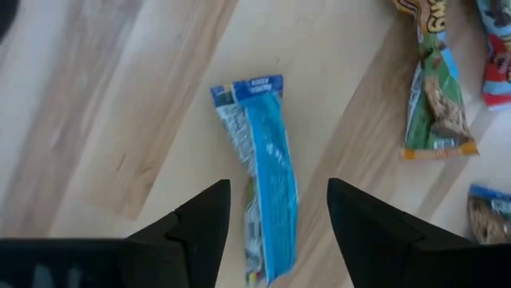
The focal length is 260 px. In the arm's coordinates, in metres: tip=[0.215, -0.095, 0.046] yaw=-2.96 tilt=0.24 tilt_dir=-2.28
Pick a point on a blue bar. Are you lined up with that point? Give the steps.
Blue bar: at (263, 160)
Going straight down, the gripper lands at: (265, 171)
Error right in the image ~ 0.000 m
Error up in the image ~ 0.005 m
Image right, in the arm's axes = (cos(yaw), sin(yaw)) = (cos(-2.96), sin(-2.96)) = (-0.984, -0.181)
Image up, in the arm's axes = (-sin(yaw), cos(yaw)) = (0.181, -0.984)
Move = error right * image right + error up * image up = 0.000 * (-0.984, -0.181) + 0.005 * (0.181, -0.984) = (0.001, -0.005) m
New position = tip + move = (0.215, -0.095) + (0.001, -0.005) = (0.216, -0.100) m
Length of the move = sqrt(0.001**2 + (-0.005)**2) = 0.005 m
Lined up (within 0.02 m)? 0.005 < 0.02, so yes
